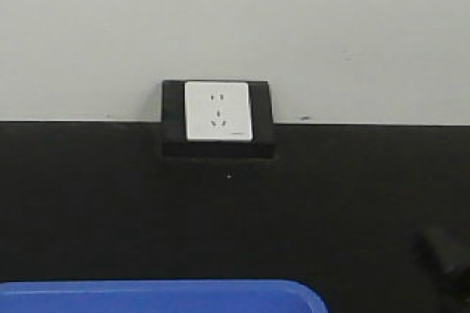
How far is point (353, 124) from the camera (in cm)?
102.0
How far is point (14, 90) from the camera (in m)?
1.01
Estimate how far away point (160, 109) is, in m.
1.02
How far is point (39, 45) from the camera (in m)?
0.98
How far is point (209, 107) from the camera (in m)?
0.96
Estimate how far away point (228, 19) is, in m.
0.96
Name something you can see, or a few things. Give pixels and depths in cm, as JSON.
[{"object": "black socket mounting box", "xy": [175, 143], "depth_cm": 94.1}]
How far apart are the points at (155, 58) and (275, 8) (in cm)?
17.3
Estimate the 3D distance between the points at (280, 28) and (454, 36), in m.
0.24
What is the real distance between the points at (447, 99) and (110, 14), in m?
0.49
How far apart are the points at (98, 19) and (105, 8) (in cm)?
1.9
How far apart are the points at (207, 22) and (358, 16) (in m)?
0.20
